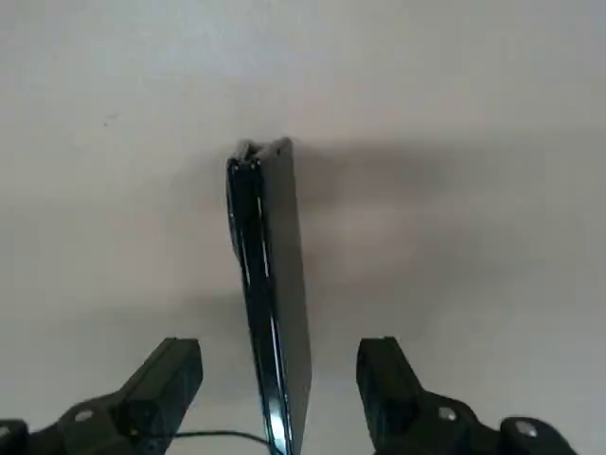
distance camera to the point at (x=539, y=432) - 83 mm
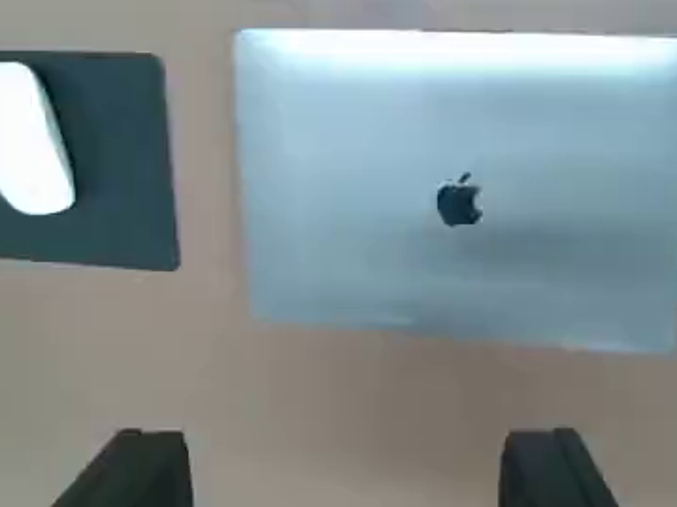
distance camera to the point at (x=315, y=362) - 573 mm
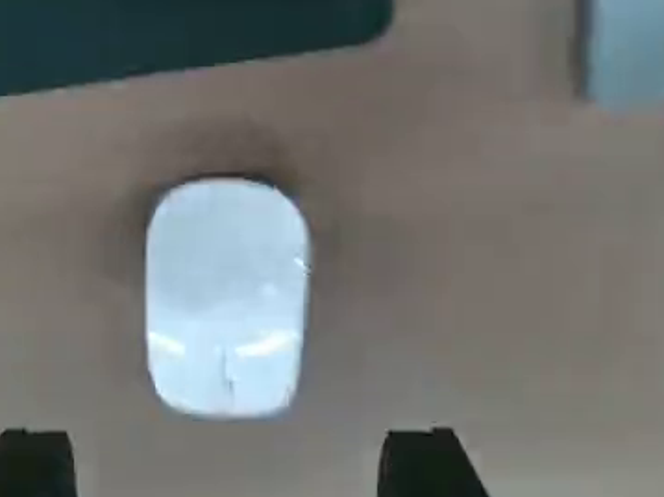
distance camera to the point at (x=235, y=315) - 259 mm
